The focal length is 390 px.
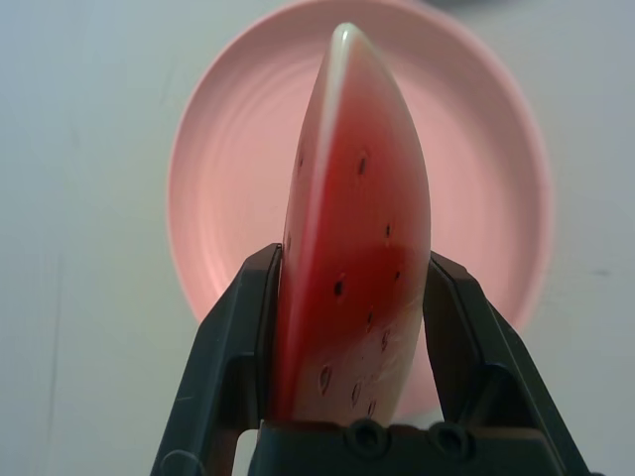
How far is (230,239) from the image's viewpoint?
220mm

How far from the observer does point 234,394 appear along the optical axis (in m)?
0.075

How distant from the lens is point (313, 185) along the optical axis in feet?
0.233

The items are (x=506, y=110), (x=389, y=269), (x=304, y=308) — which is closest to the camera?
(x=304, y=308)

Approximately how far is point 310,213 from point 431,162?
110 mm

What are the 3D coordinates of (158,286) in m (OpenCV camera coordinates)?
(-0.114, 0.033, 0.279)

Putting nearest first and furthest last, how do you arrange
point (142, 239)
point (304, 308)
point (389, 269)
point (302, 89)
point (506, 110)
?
1. point (304, 308)
2. point (389, 269)
3. point (506, 110)
4. point (302, 89)
5. point (142, 239)

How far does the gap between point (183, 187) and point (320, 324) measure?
17.5 centimetres

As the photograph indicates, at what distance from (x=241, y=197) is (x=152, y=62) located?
0.123 m

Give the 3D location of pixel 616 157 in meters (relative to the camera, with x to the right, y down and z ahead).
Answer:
(0.104, -0.029, 0.136)

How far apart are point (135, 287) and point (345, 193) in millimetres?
266

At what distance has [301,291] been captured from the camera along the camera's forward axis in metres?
0.074

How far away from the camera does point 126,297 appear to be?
302 mm

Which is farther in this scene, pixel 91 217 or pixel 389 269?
pixel 91 217

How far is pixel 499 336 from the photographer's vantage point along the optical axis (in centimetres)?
8.3

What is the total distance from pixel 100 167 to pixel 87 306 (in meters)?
0.121

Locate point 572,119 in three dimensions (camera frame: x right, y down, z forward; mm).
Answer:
(92, -43, 141)

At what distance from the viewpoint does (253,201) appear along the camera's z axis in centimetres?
21.4

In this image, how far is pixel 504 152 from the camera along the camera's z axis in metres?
0.150

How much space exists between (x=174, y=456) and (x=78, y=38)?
34.7cm

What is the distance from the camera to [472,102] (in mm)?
154

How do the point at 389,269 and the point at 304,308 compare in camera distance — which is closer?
the point at 304,308

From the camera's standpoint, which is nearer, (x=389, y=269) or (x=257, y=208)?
(x=389, y=269)
